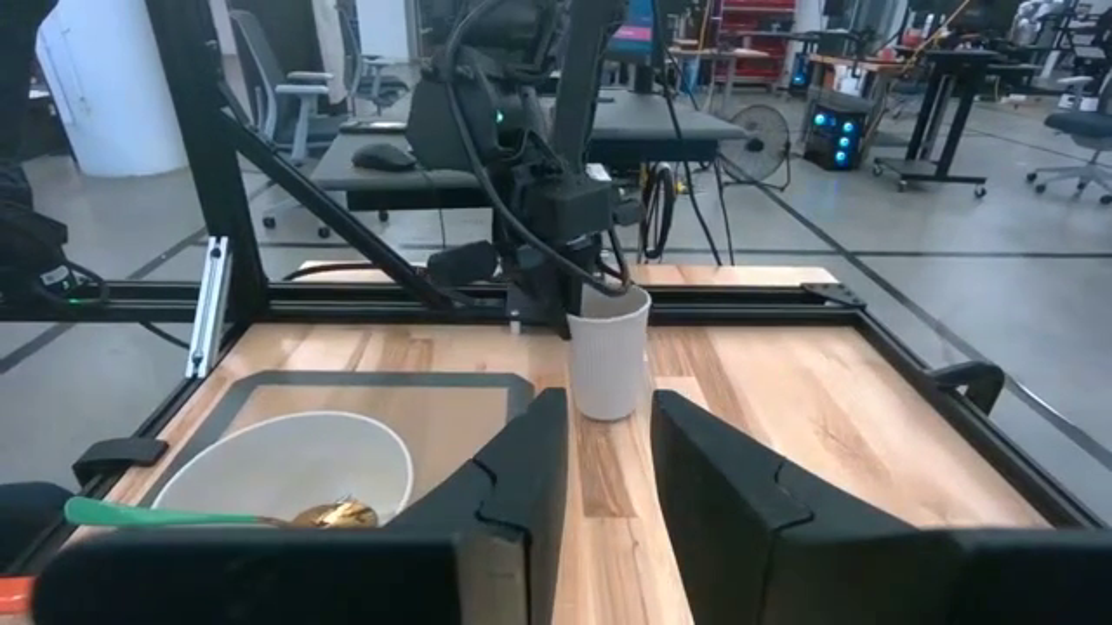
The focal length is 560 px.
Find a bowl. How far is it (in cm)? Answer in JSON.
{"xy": [310, 459], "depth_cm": 41.2}
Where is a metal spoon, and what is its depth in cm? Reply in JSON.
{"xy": [350, 513], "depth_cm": 40.3}
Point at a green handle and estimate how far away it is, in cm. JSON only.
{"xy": [87, 511], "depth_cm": 31.1}
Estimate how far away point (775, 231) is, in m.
3.608
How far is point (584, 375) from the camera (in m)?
0.501
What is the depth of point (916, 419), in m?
0.543
